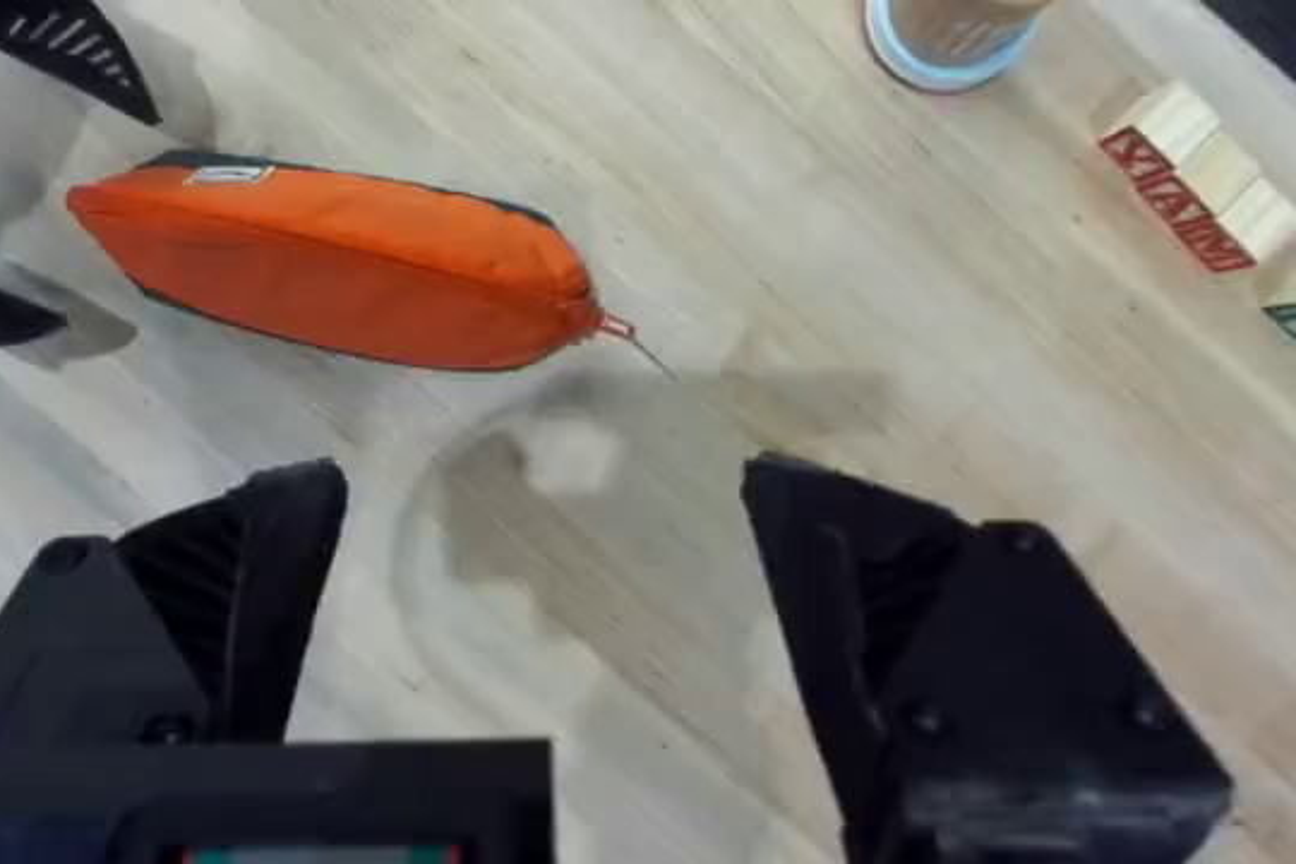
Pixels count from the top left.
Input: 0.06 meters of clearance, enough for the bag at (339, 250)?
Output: No.
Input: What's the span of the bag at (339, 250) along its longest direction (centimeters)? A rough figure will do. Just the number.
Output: 24
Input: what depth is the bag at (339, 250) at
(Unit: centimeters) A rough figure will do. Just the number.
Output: 36
